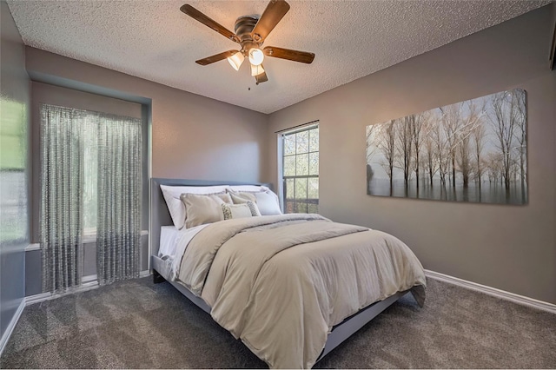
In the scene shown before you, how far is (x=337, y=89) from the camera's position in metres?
3.46

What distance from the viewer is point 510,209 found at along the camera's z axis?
2.16m

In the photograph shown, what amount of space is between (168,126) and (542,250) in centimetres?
414

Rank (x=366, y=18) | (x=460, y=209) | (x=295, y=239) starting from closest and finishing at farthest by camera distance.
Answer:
(x=295, y=239), (x=366, y=18), (x=460, y=209)

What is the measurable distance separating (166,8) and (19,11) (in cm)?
118

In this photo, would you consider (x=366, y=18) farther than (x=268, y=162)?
No

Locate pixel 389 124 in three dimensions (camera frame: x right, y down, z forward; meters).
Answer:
(1.36, -0.73, 2.92)

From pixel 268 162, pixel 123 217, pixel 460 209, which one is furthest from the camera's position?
pixel 268 162

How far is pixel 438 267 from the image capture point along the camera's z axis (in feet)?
8.52

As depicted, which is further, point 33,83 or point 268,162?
point 268,162

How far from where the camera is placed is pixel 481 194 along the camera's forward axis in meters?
2.29

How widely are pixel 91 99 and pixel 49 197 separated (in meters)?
1.21

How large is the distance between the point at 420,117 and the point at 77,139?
3837mm

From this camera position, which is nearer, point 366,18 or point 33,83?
point 366,18

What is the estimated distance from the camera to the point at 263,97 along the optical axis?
379 cm

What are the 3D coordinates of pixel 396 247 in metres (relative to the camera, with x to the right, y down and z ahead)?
(1.01, 0.53, 2.05)

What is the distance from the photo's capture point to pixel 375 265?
184 cm

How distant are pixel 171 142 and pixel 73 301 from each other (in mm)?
2037

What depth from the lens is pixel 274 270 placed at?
4.65 ft

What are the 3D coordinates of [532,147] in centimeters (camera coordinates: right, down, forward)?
(217, -32, 205)

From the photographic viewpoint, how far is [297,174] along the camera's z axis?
13.8 feet

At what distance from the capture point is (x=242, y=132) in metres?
4.18

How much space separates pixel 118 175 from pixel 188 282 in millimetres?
1783
